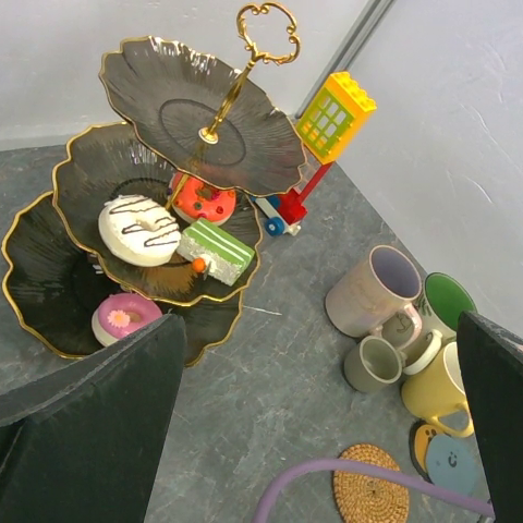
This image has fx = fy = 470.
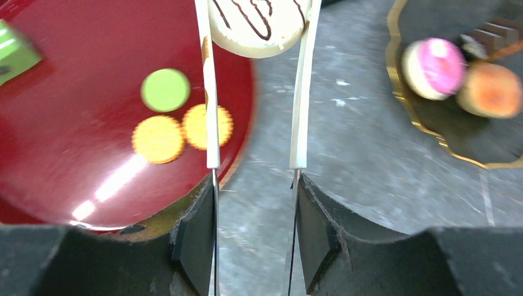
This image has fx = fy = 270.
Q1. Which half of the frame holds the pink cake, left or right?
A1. Right.

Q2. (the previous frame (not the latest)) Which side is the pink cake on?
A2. Left.

